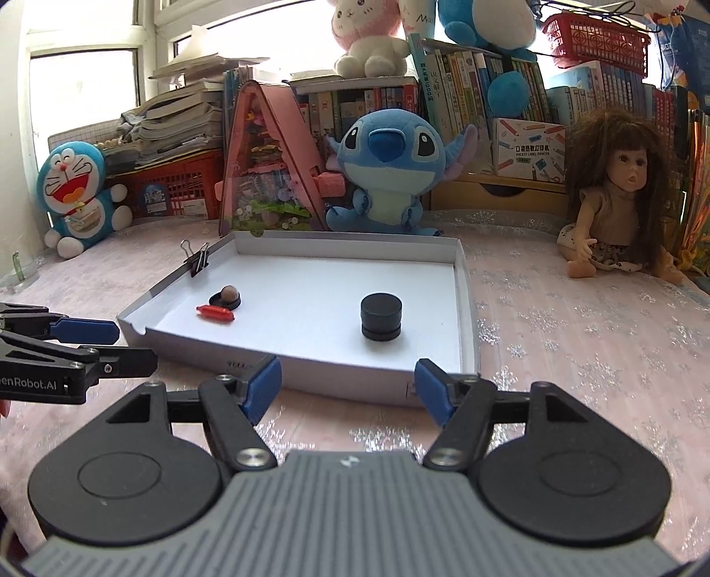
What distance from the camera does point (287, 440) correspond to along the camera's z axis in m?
0.19

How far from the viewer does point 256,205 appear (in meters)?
0.49

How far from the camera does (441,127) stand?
51.0cm

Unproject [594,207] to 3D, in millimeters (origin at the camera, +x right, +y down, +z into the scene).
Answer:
(337, -103, 357)

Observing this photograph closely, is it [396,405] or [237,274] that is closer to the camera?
[396,405]

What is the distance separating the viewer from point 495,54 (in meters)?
0.43

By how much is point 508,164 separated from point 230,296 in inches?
17.59

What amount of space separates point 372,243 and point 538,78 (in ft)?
1.40

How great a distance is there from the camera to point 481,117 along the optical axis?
19.20 inches

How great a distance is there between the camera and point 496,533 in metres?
0.04

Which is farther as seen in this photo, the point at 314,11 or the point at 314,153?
the point at 314,11

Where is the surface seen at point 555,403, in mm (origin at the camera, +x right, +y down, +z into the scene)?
(55, 32, 72)

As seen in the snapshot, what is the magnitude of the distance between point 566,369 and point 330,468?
0.24m

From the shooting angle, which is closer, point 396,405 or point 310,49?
point 396,405

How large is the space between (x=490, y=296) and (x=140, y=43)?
107.6 cm

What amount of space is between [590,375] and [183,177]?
711 millimetres

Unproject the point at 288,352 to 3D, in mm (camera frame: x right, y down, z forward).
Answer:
(-51, 57, 263)

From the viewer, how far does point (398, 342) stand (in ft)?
0.87

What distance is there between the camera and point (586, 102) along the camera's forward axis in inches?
14.77

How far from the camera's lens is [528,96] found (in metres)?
0.41

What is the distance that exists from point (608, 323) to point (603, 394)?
108mm

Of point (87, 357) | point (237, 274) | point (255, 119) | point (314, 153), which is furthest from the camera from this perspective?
point (314, 153)

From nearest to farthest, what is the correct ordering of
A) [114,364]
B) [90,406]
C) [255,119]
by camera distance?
[114,364] → [90,406] → [255,119]
